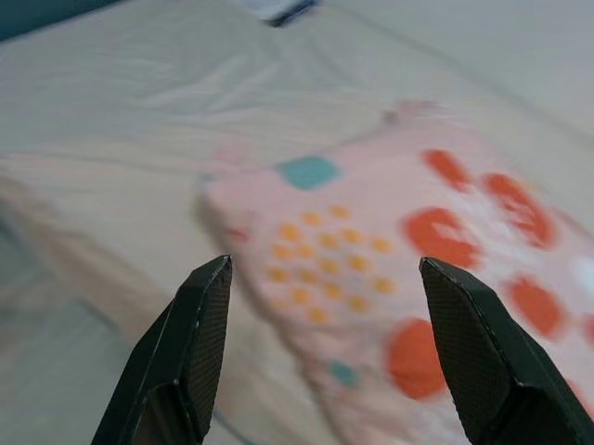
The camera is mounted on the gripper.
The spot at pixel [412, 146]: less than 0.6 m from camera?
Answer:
yep
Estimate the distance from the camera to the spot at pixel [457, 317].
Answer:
0.090 m
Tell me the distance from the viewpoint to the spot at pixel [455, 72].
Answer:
0.870 m
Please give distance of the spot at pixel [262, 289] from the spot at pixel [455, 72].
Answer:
0.771 m
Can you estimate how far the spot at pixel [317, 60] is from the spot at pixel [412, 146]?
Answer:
0.494 m
